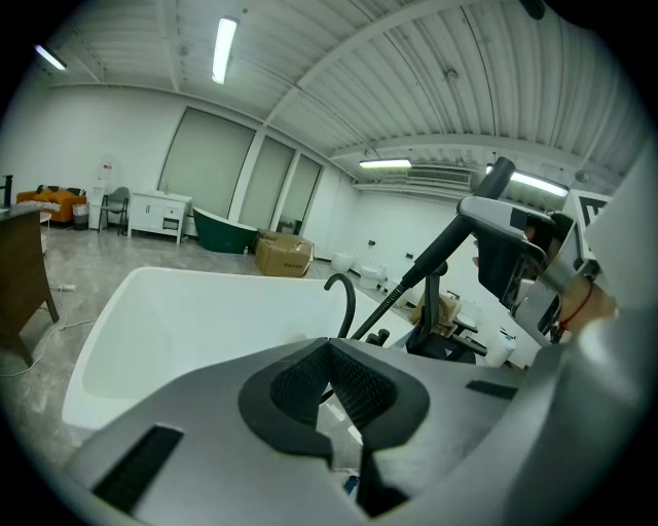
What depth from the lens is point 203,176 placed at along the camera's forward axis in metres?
2.37

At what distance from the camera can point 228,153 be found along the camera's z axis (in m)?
2.49

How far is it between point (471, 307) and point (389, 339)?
117.35 inches

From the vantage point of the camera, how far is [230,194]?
2.89m

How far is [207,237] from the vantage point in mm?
2370

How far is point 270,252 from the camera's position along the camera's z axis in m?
2.26

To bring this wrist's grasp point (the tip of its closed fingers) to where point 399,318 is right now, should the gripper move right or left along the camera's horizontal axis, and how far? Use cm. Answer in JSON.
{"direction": "right", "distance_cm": 49.8}

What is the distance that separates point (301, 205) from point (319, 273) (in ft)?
6.27

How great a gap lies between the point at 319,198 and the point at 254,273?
279.4 centimetres

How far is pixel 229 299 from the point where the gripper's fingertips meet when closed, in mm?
900

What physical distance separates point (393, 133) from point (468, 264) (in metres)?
2.92

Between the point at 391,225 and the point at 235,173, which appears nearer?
the point at 235,173

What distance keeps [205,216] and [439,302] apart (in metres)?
4.09

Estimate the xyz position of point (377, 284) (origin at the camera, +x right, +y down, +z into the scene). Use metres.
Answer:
(1.281, 0.554, 3.941)

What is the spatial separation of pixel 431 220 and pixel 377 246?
151.9 cm

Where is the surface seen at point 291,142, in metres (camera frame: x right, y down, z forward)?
(-0.892, -2.885, 3.094)

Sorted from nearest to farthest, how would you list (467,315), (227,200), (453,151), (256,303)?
(256,303) < (453,151) < (467,315) < (227,200)

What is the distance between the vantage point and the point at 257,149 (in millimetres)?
2749

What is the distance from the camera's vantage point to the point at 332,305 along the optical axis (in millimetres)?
1328

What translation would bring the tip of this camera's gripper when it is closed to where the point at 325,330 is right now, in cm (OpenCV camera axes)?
(-3.9, 53.3, 117.4)

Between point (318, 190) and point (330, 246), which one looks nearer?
point (318, 190)

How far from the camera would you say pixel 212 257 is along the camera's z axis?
231.6cm

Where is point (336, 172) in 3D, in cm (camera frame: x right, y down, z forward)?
(22.3, -263.1, 409.4)

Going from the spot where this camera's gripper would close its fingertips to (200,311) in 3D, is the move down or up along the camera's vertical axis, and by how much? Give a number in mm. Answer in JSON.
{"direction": "down", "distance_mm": 214}

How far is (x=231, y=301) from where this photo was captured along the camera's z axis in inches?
31.24

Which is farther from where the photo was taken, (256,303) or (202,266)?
(202,266)

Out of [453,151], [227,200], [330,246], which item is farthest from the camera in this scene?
[330,246]
